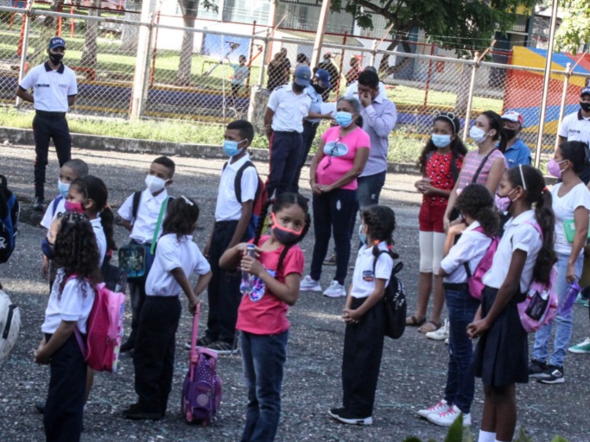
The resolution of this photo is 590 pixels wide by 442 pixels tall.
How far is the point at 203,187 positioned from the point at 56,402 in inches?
747

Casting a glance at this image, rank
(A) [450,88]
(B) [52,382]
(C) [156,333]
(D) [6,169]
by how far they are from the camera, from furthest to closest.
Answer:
(A) [450,88] > (D) [6,169] > (C) [156,333] > (B) [52,382]

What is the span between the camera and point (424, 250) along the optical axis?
17.4 metres

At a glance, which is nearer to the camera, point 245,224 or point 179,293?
point 179,293

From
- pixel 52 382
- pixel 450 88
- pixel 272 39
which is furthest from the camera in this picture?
pixel 450 88

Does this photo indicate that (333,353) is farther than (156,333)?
Yes

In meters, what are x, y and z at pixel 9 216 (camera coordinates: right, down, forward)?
(-1.87, -0.03, 13.58)

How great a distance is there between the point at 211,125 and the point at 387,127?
21026mm

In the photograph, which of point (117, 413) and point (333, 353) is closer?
point (117, 413)

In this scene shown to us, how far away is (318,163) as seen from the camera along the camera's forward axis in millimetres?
18513

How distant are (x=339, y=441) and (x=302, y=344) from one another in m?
3.91

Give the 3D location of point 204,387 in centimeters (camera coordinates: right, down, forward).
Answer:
(-52, 96, 1201)

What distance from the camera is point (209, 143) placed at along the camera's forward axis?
36401 millimetres

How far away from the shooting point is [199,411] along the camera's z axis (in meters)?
12.1

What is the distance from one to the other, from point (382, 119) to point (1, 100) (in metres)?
22.0

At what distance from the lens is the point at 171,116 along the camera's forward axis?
40716 mm

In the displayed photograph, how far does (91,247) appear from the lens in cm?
990

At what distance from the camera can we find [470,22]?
218 ft

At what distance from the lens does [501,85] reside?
167 ft

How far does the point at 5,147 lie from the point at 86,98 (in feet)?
33.3

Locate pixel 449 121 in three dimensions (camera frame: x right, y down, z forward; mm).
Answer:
(1255, -810, 16928)

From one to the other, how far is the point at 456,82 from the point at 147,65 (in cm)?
1799

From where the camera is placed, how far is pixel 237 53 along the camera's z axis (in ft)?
201
